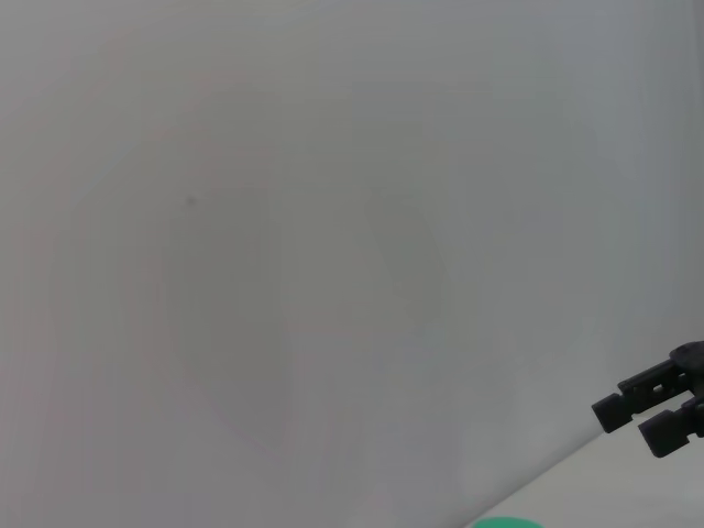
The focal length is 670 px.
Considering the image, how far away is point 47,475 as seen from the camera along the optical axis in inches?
15.76

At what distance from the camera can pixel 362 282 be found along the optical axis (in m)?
0.537

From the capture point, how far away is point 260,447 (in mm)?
482

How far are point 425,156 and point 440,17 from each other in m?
0.124

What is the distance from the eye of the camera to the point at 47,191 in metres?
0.398

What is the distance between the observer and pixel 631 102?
30.30 inches

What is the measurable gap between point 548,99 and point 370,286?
295 mm

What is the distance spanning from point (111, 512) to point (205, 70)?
0.292 metres

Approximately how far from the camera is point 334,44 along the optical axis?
1.703 feet

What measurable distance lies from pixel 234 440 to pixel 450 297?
0.762ft

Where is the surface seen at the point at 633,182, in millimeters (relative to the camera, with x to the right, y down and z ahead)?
(329, -97, 771)

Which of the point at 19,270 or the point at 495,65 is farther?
the point at 495,65

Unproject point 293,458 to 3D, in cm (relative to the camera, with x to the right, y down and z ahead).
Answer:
(-3.8, 14.2, 49.9)

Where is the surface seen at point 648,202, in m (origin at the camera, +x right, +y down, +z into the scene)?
(0.355, -0.075, 0.790)

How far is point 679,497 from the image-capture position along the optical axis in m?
0.607

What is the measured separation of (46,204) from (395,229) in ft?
0.886

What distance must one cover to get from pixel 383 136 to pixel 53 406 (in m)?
0.315

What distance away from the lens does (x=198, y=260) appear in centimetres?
45.3

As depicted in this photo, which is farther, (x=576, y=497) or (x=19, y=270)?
(x=576, y=497)

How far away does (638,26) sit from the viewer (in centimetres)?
77.7
